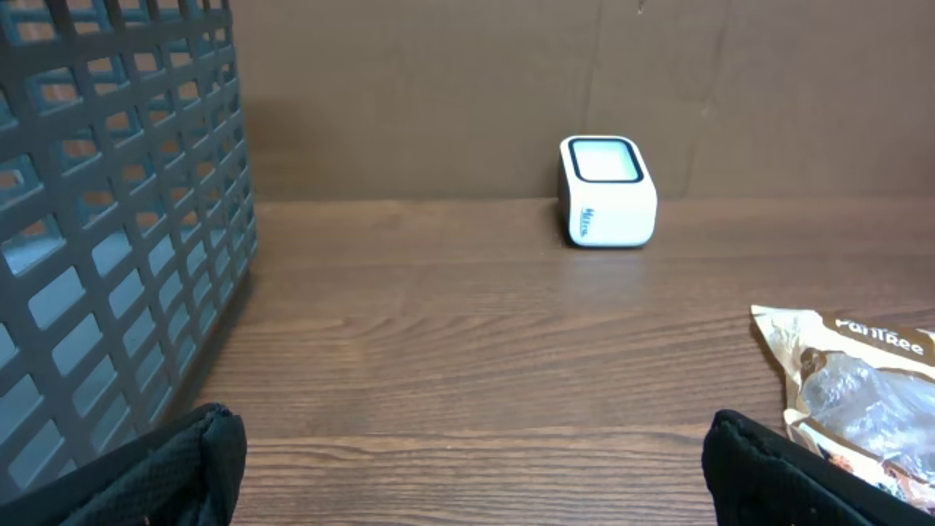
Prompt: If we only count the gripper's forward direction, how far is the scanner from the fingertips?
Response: about 40 cm

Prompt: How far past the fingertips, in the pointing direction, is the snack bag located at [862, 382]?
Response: about 15 cm

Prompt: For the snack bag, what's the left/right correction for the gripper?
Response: right: 23 cm

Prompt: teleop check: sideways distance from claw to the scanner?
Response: right: 14 cm

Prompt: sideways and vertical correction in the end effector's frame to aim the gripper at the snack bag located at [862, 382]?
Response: right: 23 cm and down: 11 cm

